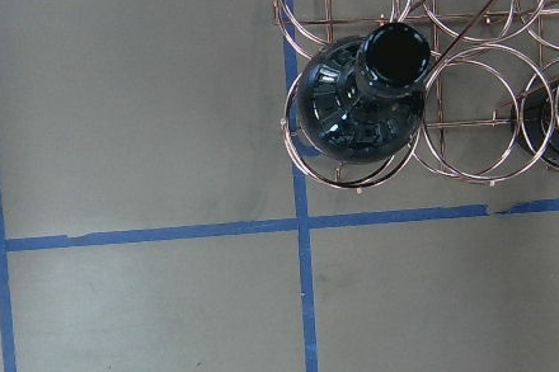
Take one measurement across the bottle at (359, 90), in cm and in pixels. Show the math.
True size ≈ 6.9 cm
Edges: (300, 82), (424, 99)
Size in pixels = √((424 - 300)² + (99 - 82)²) = 125 px
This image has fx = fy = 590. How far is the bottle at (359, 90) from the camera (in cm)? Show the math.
Depth = focal length × true size / size in pixels = 590 × 6.9 / 125 = 32.6 cm
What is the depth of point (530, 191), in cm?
48.8
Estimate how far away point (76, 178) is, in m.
0.47
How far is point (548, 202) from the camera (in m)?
0.49
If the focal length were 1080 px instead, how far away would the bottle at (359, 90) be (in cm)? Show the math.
Depth = focal length × true size / size in pixels = 1080 × 6.9 / 125 = 59.6 cm
